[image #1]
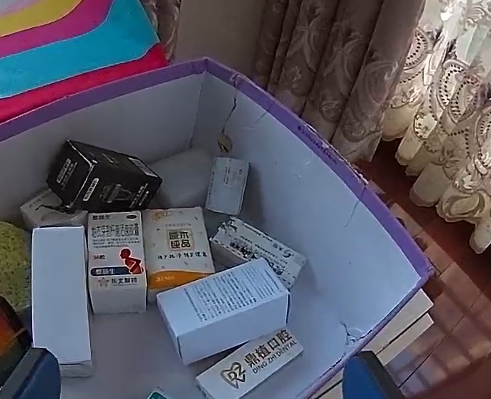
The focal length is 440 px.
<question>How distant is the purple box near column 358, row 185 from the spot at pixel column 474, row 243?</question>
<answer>87.1 cm or so.</answer>
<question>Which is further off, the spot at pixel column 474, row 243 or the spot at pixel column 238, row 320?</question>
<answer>The more distant is the spot at pixel column 474, row 243.</answer>
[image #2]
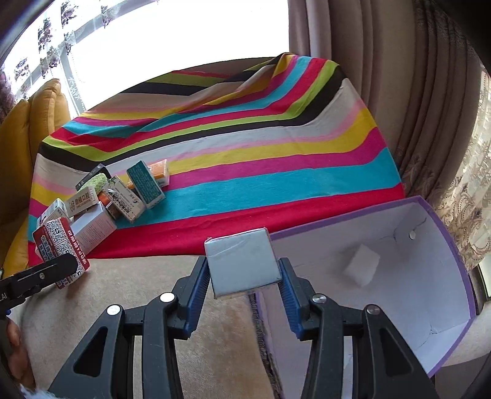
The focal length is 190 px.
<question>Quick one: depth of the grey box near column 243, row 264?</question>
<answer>Maybe 10.4 cm.</answer>
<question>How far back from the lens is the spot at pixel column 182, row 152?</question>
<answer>About 36.4 cm from the camera.</answer>
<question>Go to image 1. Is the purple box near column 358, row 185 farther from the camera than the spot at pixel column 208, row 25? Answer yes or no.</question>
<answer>no</answer>
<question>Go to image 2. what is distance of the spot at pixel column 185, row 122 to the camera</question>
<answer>I'd say 49.3 cm.</answer>
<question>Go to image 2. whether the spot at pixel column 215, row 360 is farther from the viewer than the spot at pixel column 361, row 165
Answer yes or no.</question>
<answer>no</answer>
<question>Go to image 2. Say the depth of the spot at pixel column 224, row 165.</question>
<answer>Its depth is about 31.3 cm.</answer>
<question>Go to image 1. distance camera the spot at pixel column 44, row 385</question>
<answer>The spot at pixel column 44, row 385 sits about 9.3 cm away.</answer>
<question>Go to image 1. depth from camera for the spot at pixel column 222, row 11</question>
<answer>Estimated at 92.6 cm.</answer>
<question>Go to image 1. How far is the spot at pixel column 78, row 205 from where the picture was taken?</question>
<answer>The camera is 30.7 cm from the spot at pixel column 78, row 205.</answer>
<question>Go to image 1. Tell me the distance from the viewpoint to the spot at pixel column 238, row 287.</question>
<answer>Close to 29.9 cm.</answer>
